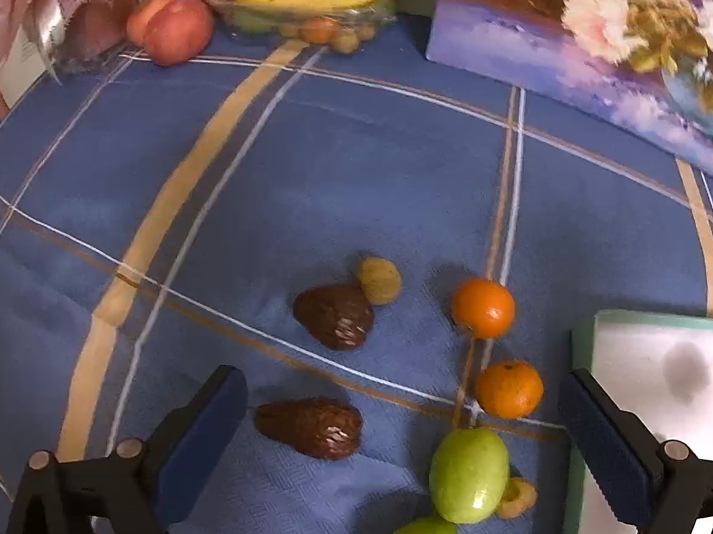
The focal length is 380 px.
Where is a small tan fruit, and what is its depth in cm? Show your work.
Pixel: (381, 282)
Opposite edges: (370, 256), (389, 302)
Size in the image = √((389 - 370)² + (302 - 256)²) = 50 px
Physical size ≈ 2.7 cm
Distance from the camera = focal length × physical size / size in the image = 380 × 2.7 / 50 = 20.5 cm
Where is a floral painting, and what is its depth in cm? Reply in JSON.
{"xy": [631, 18], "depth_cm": 23.8}
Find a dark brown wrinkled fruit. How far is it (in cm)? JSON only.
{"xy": [320, 427], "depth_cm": 15.9}
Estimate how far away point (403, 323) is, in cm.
21.3
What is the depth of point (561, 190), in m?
0.269
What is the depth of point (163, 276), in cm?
20.6
